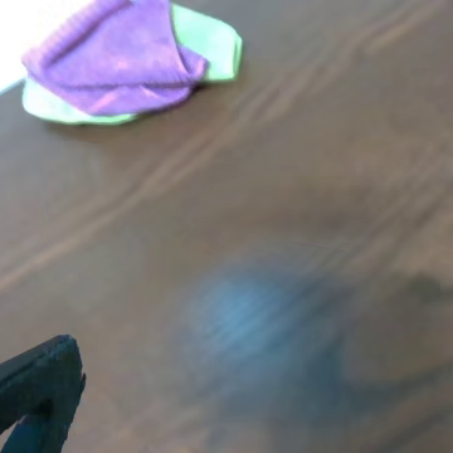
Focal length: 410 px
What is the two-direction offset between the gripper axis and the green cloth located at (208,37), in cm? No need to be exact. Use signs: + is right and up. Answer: -7, 7
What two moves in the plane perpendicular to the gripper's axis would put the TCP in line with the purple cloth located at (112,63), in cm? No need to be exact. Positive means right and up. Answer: -15, 5
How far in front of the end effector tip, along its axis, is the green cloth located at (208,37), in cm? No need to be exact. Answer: 36
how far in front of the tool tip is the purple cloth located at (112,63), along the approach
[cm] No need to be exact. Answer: 31
